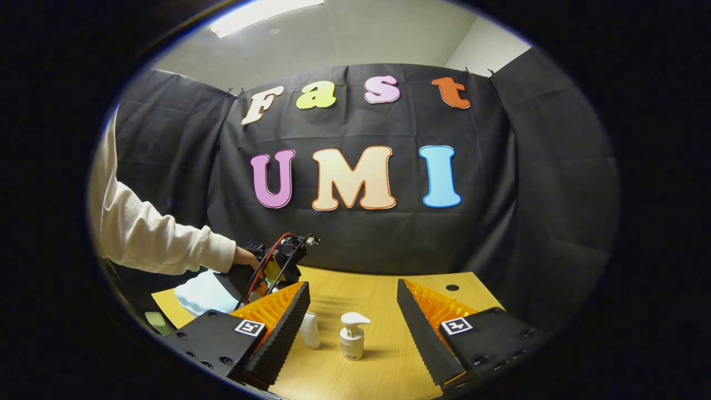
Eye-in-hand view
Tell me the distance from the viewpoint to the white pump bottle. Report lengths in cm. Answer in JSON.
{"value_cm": 23.7}
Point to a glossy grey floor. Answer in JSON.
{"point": null}
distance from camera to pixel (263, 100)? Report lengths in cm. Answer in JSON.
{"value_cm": 87.5}
